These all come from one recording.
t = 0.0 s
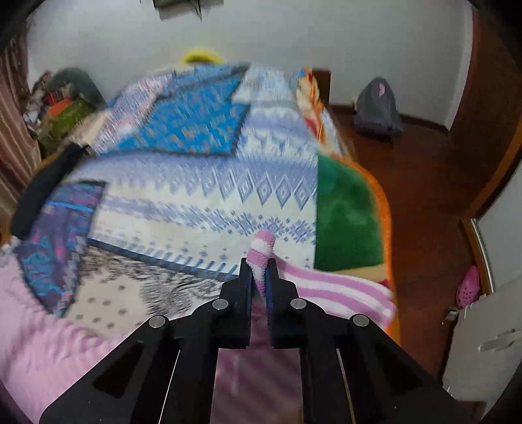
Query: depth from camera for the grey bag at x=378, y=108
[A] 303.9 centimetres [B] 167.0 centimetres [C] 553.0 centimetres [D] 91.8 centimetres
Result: [D]
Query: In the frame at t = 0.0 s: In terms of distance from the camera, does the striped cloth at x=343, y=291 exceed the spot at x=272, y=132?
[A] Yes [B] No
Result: [B]
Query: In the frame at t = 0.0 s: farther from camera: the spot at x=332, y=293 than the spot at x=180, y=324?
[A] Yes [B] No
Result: [A]
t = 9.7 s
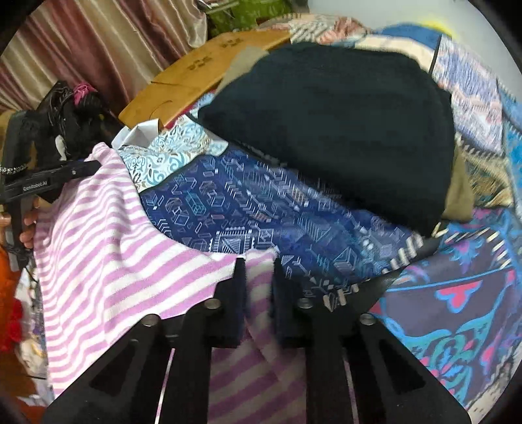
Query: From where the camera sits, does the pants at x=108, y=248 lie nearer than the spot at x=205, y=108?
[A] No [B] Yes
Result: [B]
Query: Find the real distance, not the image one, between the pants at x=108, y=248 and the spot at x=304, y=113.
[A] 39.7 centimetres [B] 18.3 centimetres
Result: [B]
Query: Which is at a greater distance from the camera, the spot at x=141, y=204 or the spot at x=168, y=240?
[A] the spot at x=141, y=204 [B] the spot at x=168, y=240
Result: [A]
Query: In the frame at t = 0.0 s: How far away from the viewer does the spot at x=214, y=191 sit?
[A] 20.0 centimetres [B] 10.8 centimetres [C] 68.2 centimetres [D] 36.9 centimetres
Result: [A]
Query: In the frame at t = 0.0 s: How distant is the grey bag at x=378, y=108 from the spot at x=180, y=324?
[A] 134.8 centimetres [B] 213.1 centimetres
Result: [A]
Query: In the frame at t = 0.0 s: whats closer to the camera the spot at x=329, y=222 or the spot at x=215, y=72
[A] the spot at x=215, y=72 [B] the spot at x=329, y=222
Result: [B]
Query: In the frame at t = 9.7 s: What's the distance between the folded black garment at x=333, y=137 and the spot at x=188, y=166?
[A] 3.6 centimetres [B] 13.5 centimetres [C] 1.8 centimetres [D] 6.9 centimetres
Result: [B]
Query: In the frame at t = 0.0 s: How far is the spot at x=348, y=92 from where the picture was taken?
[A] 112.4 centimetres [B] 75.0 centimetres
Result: [A]
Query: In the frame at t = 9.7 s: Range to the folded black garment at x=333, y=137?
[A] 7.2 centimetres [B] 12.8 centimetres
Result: [B]
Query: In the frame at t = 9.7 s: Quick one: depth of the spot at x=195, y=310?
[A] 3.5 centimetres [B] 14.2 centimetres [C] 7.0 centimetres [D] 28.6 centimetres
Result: [C]
